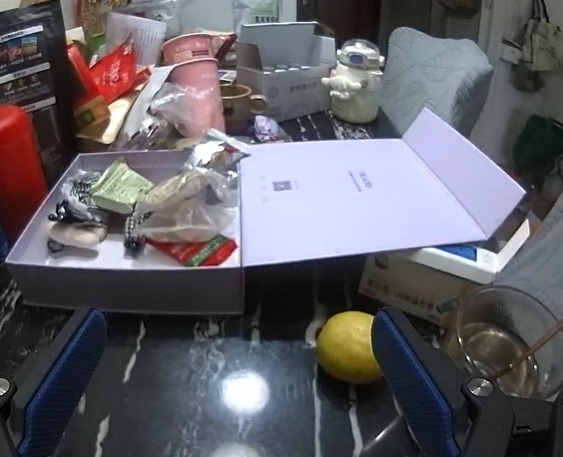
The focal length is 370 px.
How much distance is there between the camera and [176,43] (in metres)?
0.489

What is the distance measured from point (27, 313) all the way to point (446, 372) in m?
0.356

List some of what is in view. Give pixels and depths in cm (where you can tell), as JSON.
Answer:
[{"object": "lemon", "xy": [348, 348], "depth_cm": 24.7}, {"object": "glass", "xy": [509, 348]}, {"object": "lid", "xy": [366, 193], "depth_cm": 36.1}]

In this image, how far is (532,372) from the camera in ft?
0.608

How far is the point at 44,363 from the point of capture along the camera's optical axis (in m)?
0.078

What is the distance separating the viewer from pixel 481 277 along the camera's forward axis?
0.899 ft

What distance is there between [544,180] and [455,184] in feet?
5.859

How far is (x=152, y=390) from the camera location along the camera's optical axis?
25.2 cm

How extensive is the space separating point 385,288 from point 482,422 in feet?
0.887

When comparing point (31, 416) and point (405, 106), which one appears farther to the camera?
point (405, 106)

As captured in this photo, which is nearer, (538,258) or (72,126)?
(72,126)

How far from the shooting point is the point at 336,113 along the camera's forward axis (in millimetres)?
713

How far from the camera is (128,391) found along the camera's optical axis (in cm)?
24.8

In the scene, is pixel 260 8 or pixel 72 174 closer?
pixel 72 174

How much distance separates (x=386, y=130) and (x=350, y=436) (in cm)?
59.1

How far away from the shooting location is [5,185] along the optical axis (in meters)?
0.320

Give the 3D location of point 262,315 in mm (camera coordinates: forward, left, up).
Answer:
(324, 16, -78)

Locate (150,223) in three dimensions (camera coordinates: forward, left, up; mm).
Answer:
(347, 129, 4)
